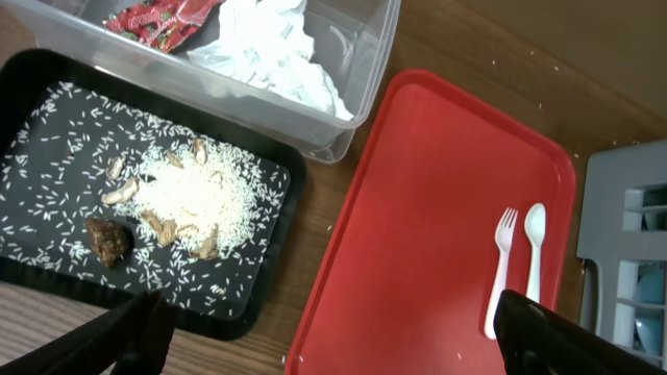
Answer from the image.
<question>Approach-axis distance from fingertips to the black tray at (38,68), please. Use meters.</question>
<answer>0.249 meters</answer>
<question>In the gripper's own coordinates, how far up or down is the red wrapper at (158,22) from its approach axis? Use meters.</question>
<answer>0.074 meters up</answer>
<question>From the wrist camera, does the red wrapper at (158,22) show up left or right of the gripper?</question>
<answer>left</answer>
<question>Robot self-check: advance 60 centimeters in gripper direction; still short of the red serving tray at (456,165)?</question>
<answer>no</answer>
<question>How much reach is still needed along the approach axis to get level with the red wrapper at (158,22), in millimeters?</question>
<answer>319 millimeters</answer>
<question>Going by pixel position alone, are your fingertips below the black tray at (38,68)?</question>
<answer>yes</answer>
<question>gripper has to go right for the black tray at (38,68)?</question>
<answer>no</answer>
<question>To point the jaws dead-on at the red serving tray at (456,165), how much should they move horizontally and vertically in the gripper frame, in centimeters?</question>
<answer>15.6 centimeters right / 9.0 centimeters down</answer>
